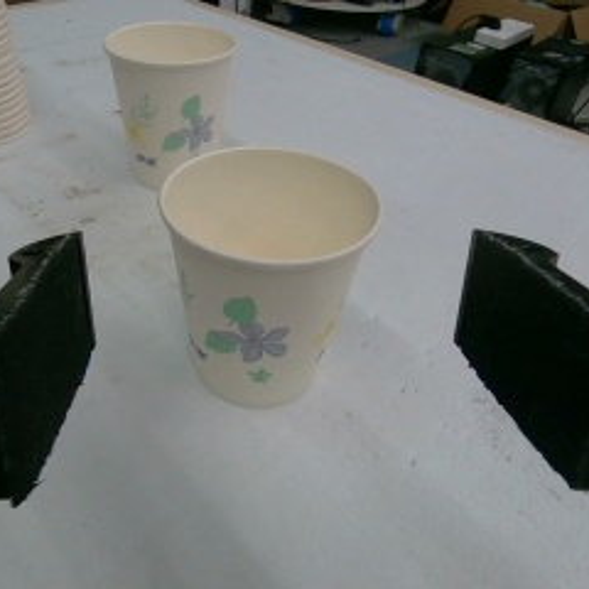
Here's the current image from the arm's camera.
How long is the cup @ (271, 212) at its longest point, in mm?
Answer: 93 millimeters, roughly.
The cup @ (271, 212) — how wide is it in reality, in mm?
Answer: 61 millimeters or so.
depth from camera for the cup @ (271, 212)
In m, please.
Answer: 0.211 meters.
